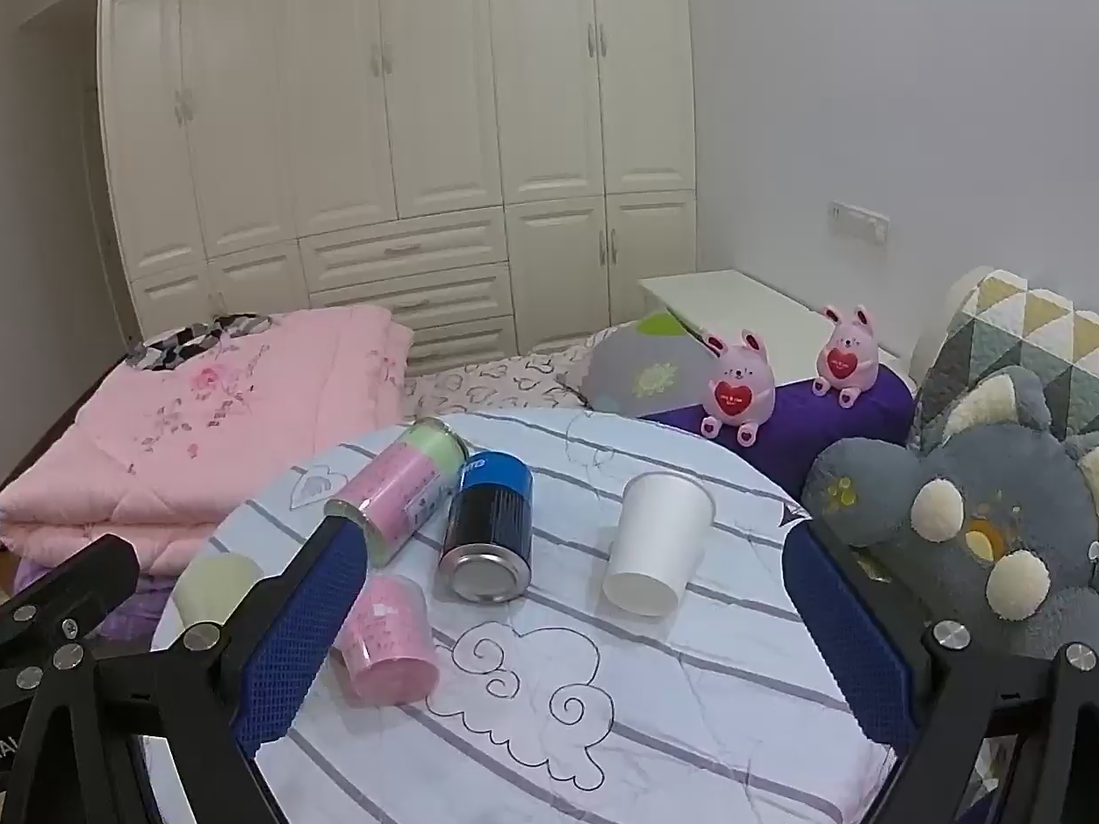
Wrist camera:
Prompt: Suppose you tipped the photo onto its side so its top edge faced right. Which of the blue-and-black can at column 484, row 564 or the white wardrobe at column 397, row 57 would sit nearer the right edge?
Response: the white wardrobe

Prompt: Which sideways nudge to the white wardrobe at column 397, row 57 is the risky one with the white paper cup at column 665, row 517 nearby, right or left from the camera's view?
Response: right

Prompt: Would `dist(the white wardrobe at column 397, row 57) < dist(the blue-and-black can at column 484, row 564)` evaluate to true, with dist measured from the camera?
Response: no

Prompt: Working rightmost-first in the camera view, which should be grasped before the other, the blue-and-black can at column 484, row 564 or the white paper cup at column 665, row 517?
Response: the white paper cup

